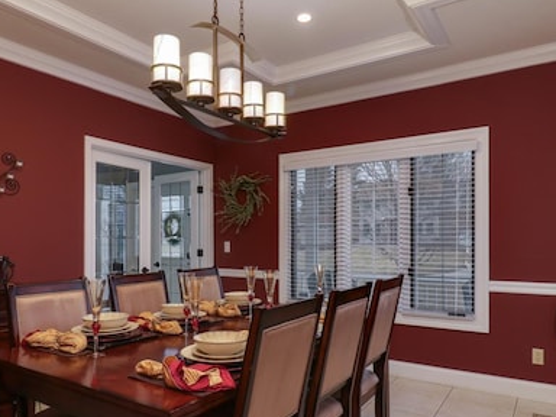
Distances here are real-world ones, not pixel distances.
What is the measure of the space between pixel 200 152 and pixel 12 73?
2.14m

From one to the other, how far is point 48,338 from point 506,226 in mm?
3435

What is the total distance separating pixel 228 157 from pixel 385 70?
6.73ft

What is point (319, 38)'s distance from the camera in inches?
145

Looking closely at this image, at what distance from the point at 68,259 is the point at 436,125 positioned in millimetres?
3368

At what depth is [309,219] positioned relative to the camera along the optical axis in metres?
4.77

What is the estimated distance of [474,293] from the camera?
3.86 m

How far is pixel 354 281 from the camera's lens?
4.48 metres

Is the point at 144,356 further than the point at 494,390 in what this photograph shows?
No

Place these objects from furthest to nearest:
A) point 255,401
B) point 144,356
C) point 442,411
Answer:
point 442,411 → point 144,356 → point 255,401

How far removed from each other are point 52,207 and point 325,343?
2861mm

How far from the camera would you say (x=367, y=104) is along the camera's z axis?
4483mm

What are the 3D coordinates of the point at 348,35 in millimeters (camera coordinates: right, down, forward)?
(530, -1313, 3649)

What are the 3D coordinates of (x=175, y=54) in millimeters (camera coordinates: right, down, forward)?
(-486, -720, 2192)

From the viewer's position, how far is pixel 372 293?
2.31m

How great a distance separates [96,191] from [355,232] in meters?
2.47

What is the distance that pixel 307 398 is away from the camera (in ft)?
5.64

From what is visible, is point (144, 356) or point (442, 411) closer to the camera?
point (144, 356)

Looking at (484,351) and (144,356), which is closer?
(144,356)

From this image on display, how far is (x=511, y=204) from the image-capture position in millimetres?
3756

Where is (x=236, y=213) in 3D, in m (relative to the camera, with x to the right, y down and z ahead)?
(-0.47, 0.07, 5.06)

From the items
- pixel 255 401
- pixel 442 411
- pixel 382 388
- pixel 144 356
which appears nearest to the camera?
pixel 255 401

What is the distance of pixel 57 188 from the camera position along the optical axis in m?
3.70
